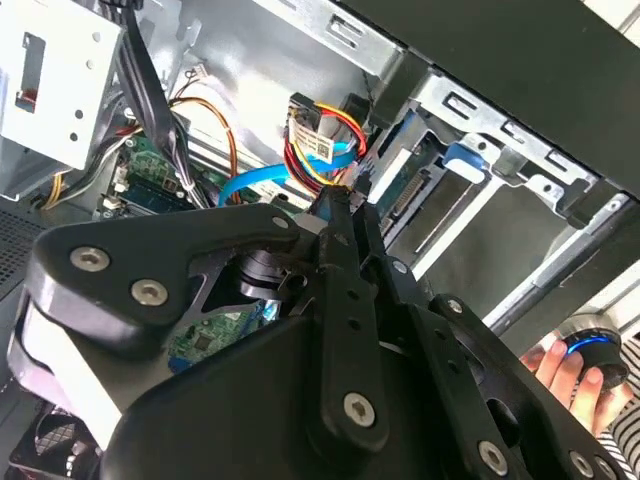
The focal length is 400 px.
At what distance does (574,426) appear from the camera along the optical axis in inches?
3.43

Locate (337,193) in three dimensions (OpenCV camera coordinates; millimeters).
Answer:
(7, -17, 147)

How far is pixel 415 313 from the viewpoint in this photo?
0.322 ft

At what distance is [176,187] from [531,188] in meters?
0.253

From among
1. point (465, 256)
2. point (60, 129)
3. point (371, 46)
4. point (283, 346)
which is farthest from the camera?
point (465, 256)

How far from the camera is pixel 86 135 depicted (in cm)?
15.3

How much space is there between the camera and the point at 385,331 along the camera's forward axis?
0.351 feet

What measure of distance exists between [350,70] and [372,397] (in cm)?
26.7

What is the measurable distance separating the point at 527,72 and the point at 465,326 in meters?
0.084

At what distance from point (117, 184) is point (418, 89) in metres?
0.249

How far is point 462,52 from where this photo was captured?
4.90 inches

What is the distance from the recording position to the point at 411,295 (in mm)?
114

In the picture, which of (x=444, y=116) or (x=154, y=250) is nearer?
(x=154, y=250)

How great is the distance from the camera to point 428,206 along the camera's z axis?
0.176 metres

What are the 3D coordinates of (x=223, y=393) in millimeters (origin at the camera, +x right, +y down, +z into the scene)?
(-15, 25, 62)

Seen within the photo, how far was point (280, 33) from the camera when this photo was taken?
27.6cm

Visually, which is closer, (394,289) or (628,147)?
(394,289)

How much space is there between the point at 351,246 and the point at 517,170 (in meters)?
0.093

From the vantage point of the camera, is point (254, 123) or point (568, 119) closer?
point (568, 119)

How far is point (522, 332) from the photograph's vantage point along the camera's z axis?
7.32 inches

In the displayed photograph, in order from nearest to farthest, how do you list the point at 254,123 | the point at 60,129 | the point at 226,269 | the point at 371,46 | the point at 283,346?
the point at 283,346, the point at 226,269, the point at 371,46, the point at 60,129, the point at 254,123

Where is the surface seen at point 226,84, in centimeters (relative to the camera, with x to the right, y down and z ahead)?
(-6.8, -11.5, 29.5)

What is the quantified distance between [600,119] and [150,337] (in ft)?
0.502
